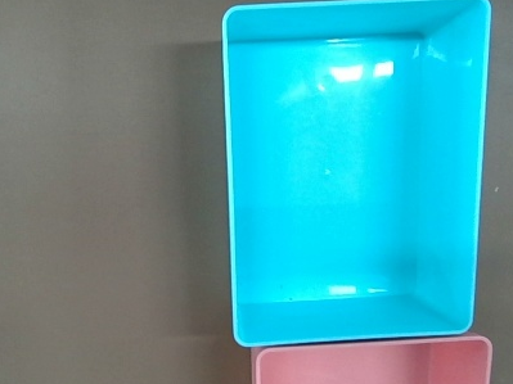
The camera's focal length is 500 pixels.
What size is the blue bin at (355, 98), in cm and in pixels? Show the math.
Physical span: about 32.3 cm
Edge pixels: (355, 0), (367, 338)
Apparent span = sqrt((367 - 355)^2 + (338 - 0)^2) = 338 px
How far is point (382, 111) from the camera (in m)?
0.552
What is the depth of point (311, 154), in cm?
56.0
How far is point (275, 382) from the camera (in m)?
0.605
